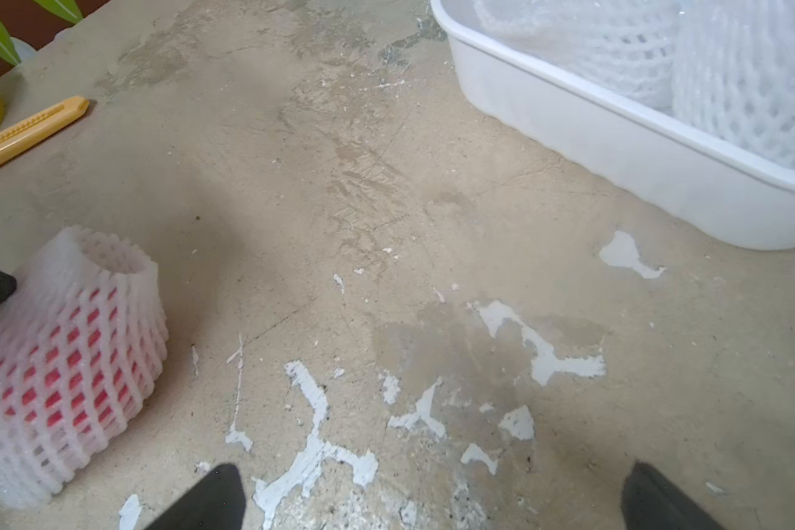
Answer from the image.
how far to the yellow knife from gripper tips in each direction
I need it in millimeters. Number only. Count right and up and forward as positive. -351, 13, 268
Should the TCP slide left or right to align with the netted apple? left
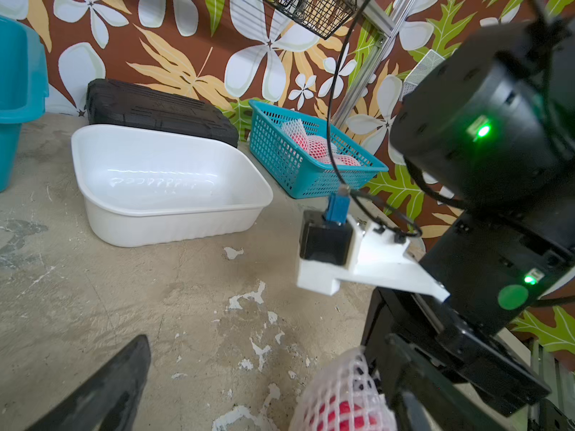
how far to the netted apple near 336,403 from gripper tips in each direction
I need it in millimeters. Number only. Use signs: + is right and up and forward. 48, -95, 30
